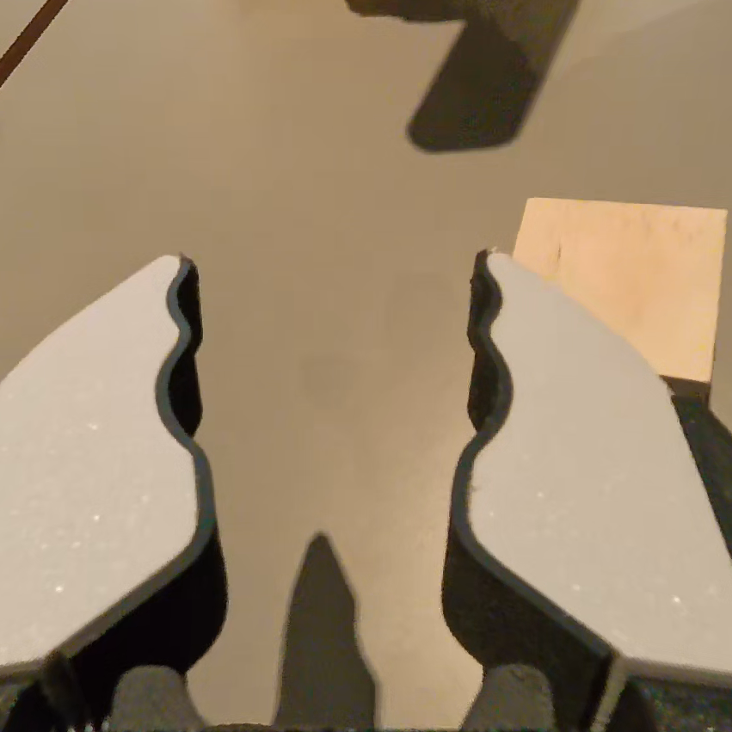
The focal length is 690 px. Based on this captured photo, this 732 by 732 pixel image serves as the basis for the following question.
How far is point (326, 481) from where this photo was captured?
224mm

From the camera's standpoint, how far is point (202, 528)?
75 mm

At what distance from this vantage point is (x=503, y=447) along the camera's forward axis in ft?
0.28

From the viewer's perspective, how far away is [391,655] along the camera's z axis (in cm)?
19.4

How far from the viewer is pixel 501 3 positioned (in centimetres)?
32.4

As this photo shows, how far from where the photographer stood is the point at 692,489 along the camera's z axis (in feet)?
0.27

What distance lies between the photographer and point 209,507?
7.7 cm

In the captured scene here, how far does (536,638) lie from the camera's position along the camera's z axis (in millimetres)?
70

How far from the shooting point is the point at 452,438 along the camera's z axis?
221 millimetres
